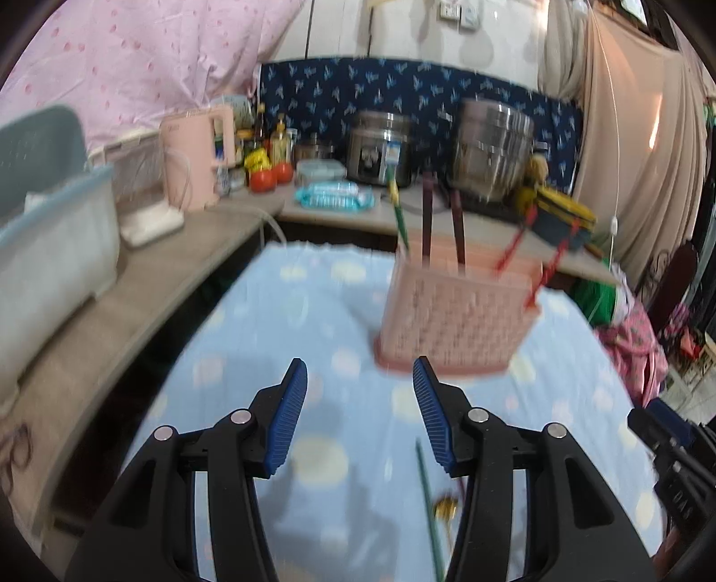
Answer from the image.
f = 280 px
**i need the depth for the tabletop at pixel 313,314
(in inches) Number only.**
14.6

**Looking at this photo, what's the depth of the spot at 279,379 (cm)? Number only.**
28.2

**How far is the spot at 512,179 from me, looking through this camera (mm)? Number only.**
720

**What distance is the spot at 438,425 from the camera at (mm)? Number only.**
81

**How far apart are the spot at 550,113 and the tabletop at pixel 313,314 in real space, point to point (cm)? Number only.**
124.1

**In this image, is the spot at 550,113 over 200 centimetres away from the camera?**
No.

